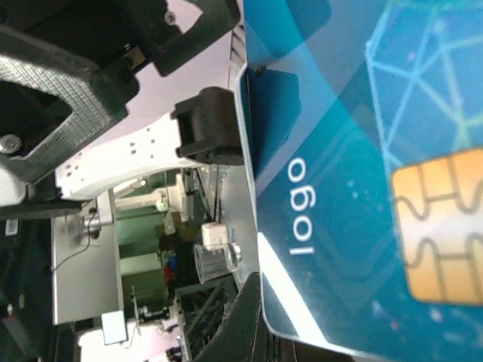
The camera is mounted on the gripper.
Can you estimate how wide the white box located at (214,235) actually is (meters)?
0.064 m

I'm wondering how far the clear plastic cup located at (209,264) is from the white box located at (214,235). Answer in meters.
0.090 m

